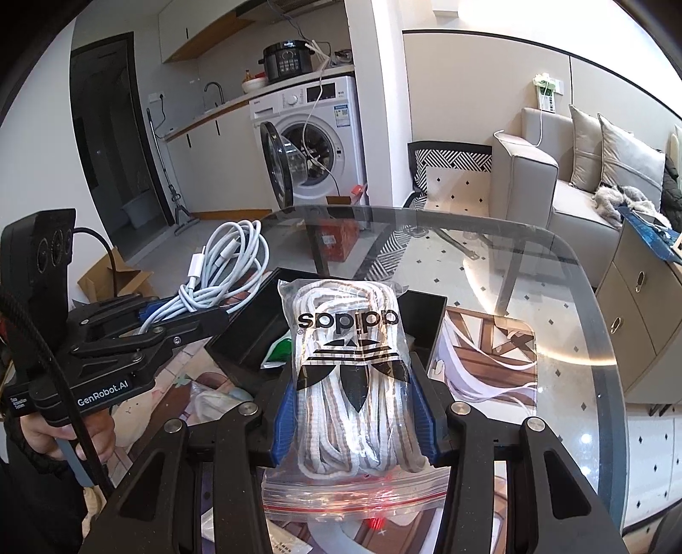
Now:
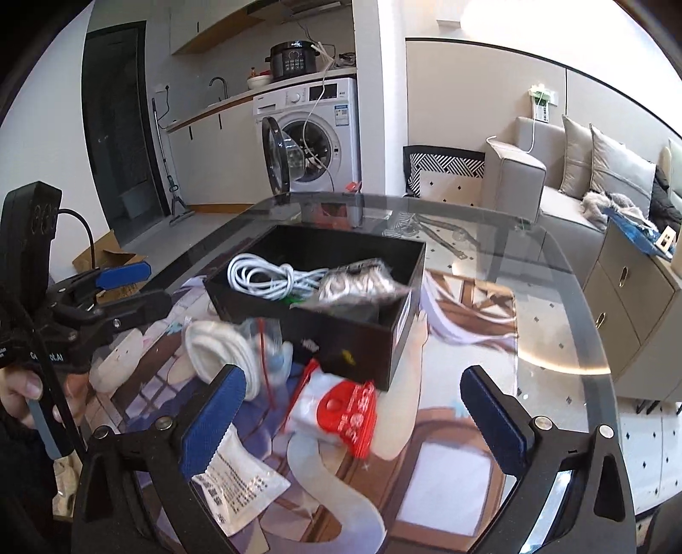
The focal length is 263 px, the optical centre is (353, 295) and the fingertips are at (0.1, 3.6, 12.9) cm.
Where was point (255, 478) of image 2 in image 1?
[278, 544]
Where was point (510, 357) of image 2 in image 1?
[529, 410]
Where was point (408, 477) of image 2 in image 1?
[421, 539]
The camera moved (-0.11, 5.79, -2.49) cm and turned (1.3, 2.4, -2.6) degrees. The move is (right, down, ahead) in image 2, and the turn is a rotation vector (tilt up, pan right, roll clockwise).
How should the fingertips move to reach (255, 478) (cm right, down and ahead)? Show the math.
Same point in image 1: (278, 544)
Lens distortion: too large to triangulate
Depth by eye ≈ 13.9 cm
Right of the camera ≈ -6.8 cm
Down from the camera ≈ 12.7 cm
From the fingertips = (right, down, depth) − fingertips = (-6.8, 12.7, 13.9) − (0.1, 3.6, 12.9) = (-6.9, 9.1, 1.0) cm
Between the fingers? no
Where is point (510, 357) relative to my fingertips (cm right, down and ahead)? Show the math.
Same point in image 1: (529, 410)
Lens distortion: too large to triangulate
Depth by eye ≈ 21.0 cm
Right of the camera ≈ 14.8 cm
Down from the camera ≈ 5.9 cm
From the fingertips = (right, down, depth) − fingertips = (14.8, 5.9, 21.0) − (0.1, 3.6, 12.9) = (14.7, 2.3, 8.1) cm
Between the fingers? no
